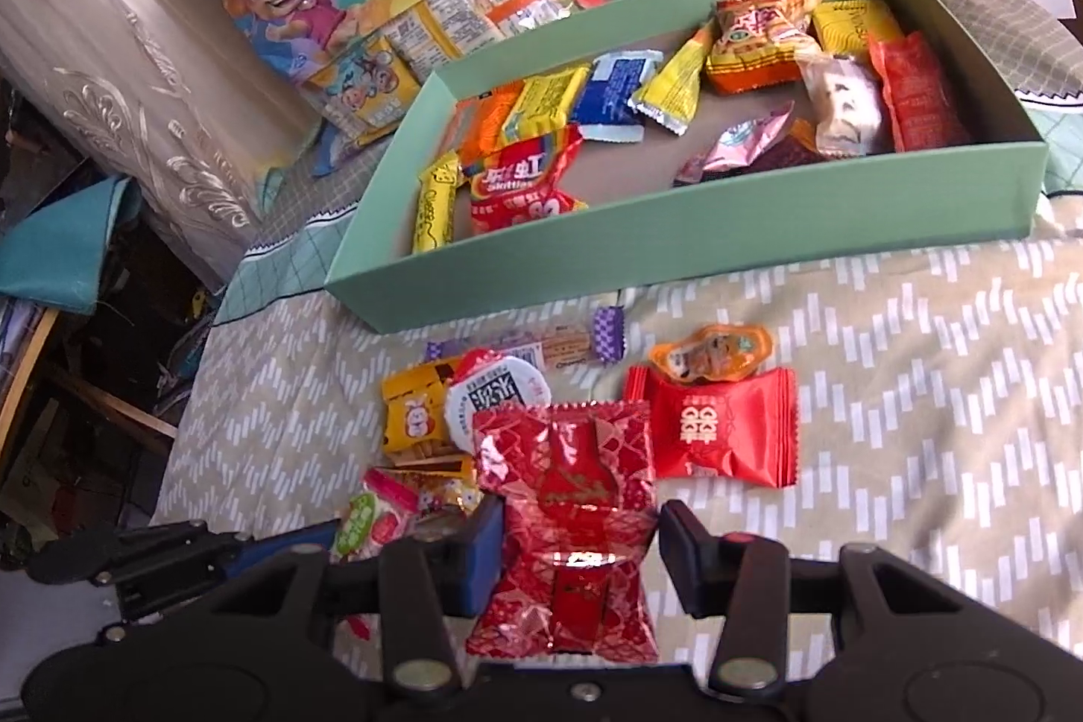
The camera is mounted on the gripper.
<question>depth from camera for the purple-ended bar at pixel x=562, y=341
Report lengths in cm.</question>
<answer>It's about 26.6 cm away.</answer>
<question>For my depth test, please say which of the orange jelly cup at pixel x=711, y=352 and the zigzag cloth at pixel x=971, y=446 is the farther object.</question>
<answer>The orange jelly cup sits farther back.</answer>
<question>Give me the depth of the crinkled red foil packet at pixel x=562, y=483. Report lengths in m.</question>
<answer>Maybe 0.134 m.</answer>
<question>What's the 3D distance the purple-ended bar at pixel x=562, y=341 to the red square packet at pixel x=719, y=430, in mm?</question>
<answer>roughly 94 mm</answer>
